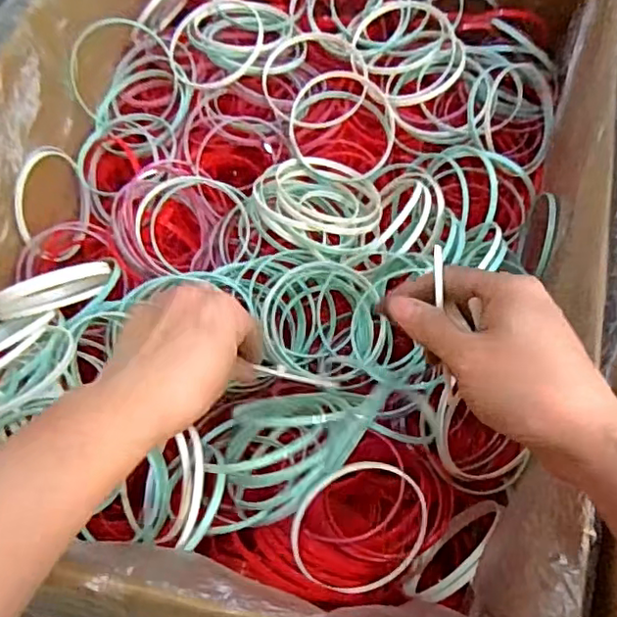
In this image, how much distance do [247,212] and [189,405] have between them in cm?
23.1

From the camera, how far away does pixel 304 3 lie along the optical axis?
0.61 metres

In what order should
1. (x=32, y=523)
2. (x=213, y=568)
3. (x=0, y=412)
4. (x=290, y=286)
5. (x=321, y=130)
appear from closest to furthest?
(x=32, y=523) → (x=213, y=568) → (x=0, y=412) → (x=290, y=286) → (x=321, y=130)

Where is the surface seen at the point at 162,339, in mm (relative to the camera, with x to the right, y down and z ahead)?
(-80, 19, 333)

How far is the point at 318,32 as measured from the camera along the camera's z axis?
57.9cm

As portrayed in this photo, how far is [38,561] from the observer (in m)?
0.26

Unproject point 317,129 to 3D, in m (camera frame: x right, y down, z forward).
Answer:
(0.008, -0.154, 0.565)

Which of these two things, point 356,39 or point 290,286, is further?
point 356,39

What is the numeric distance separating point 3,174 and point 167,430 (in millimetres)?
267

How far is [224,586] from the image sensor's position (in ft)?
0.95

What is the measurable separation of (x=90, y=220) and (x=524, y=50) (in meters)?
0.41

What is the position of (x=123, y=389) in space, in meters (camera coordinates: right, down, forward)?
(-0.095, 0.043, 0.308)

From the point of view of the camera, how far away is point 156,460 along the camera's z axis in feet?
1.26

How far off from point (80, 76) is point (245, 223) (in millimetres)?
196

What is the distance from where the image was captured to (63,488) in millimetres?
270

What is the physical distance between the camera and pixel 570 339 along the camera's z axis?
0.28 meters

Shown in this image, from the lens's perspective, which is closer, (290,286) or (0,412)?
(0,412)

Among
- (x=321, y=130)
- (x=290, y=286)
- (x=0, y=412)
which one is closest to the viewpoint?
(x=0, y=412)

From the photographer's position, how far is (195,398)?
0.33 meters

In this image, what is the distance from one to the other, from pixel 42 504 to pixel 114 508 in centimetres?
17.3

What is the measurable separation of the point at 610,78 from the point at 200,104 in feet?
1.08

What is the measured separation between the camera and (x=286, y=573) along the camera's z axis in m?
0.37
